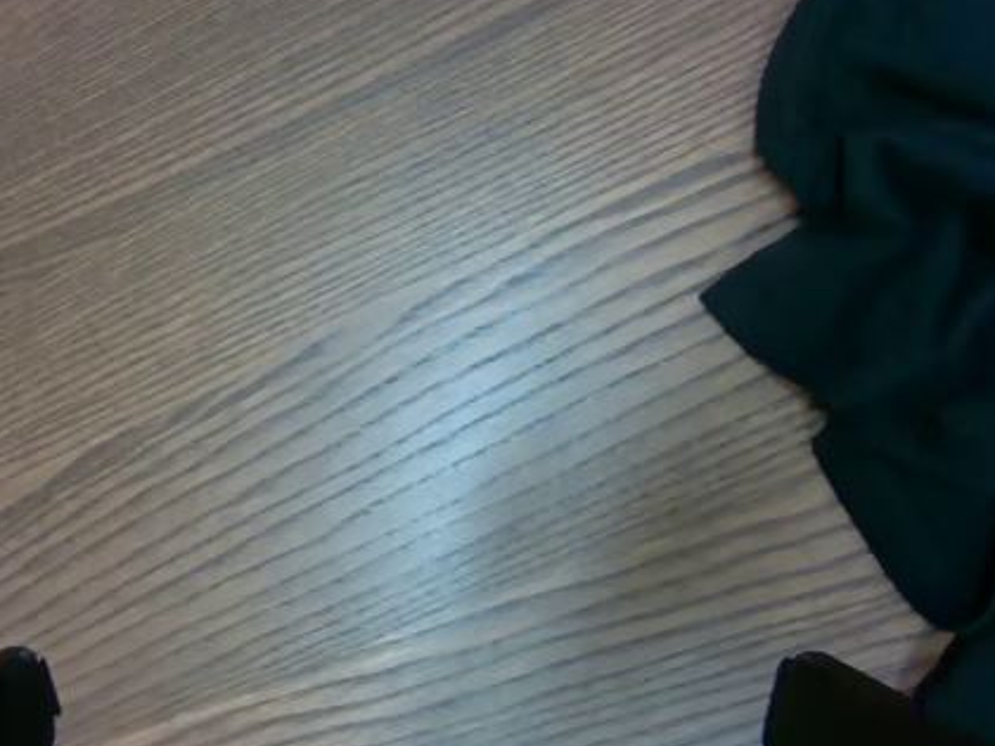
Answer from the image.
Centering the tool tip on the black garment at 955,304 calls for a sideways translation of 174 millimeters to the right.
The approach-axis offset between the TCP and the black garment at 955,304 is 165 millimeters.
